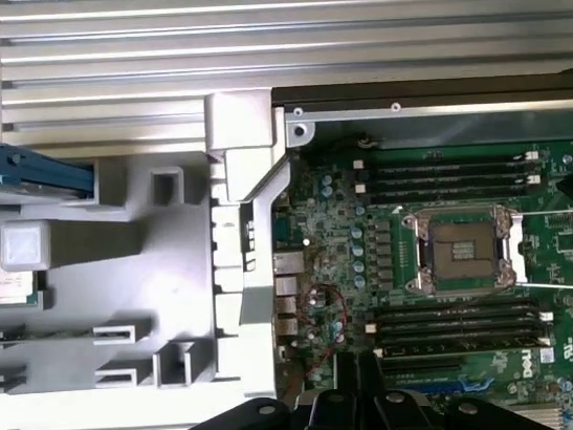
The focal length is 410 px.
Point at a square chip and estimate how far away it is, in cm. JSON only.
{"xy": [465, 246], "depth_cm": 35.8}
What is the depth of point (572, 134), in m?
0.34
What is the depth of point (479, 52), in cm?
38.5
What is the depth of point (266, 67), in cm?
38.2
